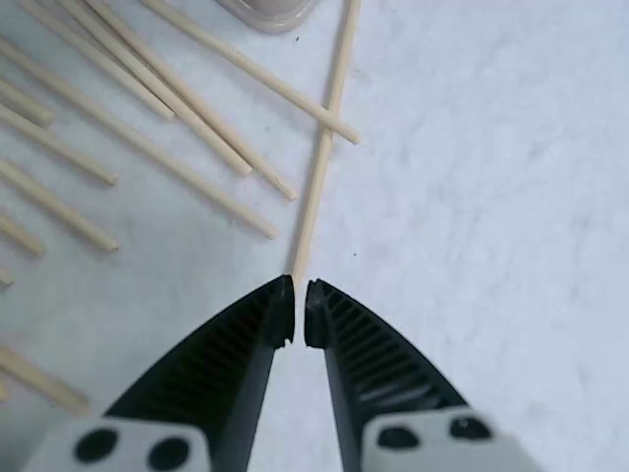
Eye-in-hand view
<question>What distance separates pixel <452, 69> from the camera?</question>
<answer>approx. 0.21 meters</answer>
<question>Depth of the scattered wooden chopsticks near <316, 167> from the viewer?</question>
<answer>approx. 0.19 meters</answer>
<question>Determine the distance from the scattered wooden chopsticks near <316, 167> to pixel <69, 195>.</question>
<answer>approx. 0.10 meters</answer>
